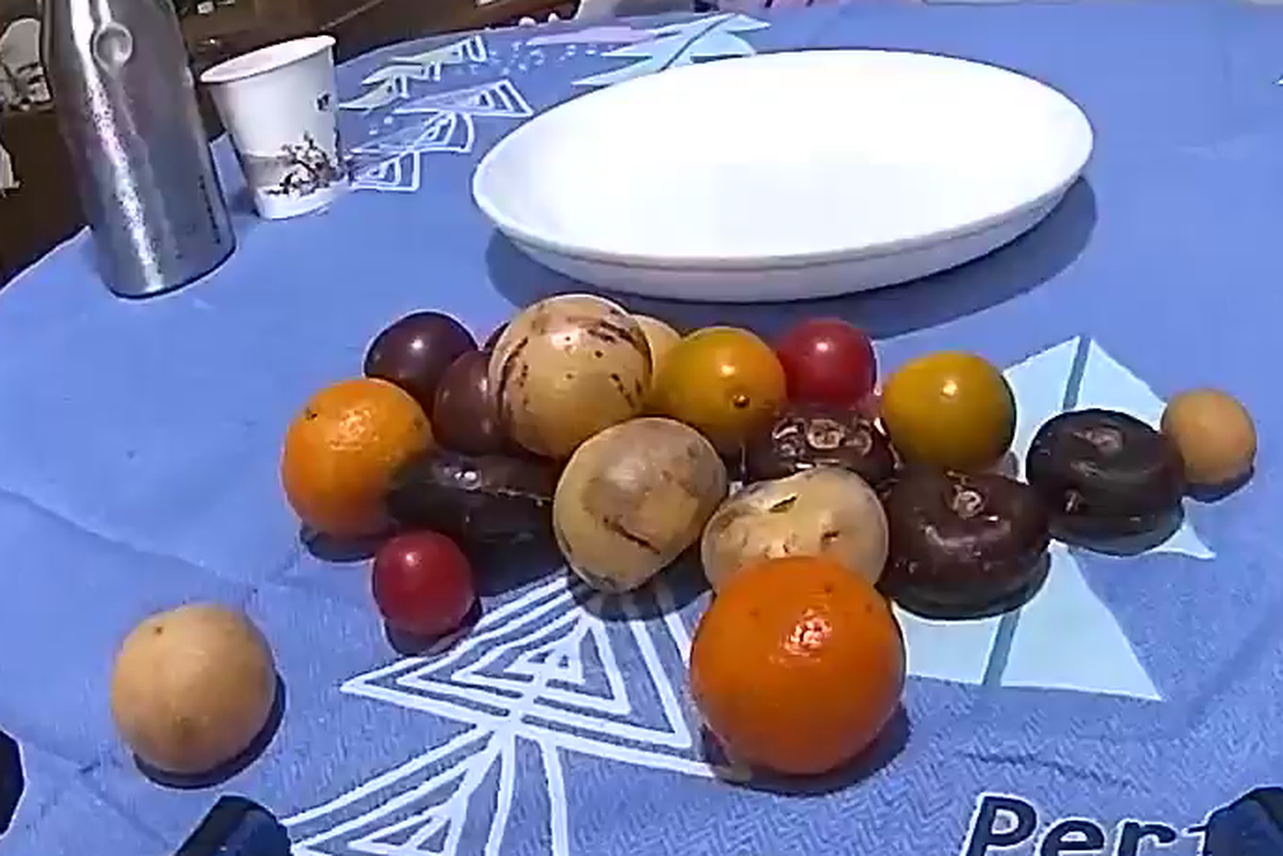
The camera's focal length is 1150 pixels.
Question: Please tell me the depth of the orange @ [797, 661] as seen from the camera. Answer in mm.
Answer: Approximately 229 millimetres.

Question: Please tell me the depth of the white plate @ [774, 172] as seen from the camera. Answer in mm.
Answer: Approximately 511 millimetres.

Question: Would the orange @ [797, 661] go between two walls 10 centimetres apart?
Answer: Yes.

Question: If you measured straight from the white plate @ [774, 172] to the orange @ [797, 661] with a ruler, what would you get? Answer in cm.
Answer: Approximately 33.3 centimetres.

